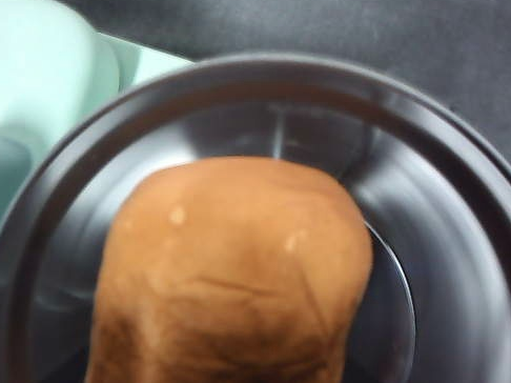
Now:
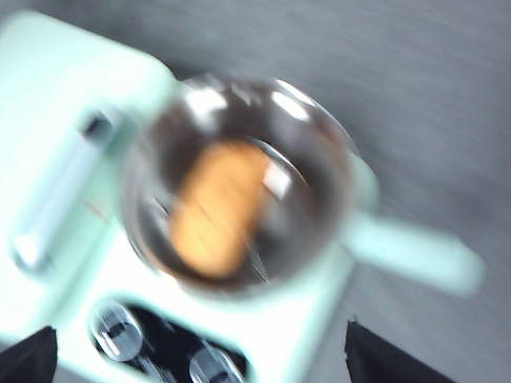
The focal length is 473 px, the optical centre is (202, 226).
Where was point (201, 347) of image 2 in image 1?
out of view
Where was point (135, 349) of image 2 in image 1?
out of view
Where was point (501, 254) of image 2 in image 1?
out of view
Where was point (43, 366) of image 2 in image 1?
on the gripper
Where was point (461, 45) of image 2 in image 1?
out of view
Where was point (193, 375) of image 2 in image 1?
out of view
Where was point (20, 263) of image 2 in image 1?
out of view
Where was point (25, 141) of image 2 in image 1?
out of view
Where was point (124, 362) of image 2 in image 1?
out of view
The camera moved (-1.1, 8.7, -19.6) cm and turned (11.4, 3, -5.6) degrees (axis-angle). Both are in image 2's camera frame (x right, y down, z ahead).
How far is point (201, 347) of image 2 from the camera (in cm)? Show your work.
In image 1: out of view, so can't triangulate
Depth ≈ 36.1 cm
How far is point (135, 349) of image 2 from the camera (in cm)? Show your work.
In image 1: out of view, so can't triangulate
Depth ≈ 36.5 cm
